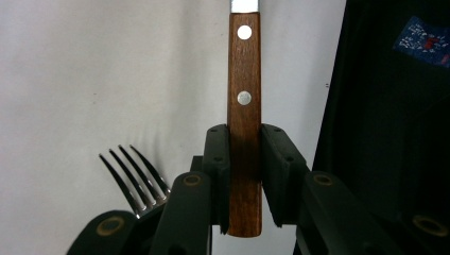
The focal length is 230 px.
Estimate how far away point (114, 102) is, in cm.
13.7
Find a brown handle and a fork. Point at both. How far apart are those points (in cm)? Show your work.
Brown handle: pixel (244, 54), depth ≈ 8.6 cm
Fork: pixel (152, 202), depth ≈ 13.7 cm
Gap across the image ≈ 8.8 cm
Depth gap = 13.7 − 8.6 = 5.1 cm
Total distance = √(gap across the image² + depth gap²) = √(8.8² + 5.1²) = 10.2 cm
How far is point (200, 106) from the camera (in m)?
0.14
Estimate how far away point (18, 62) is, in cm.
12.9
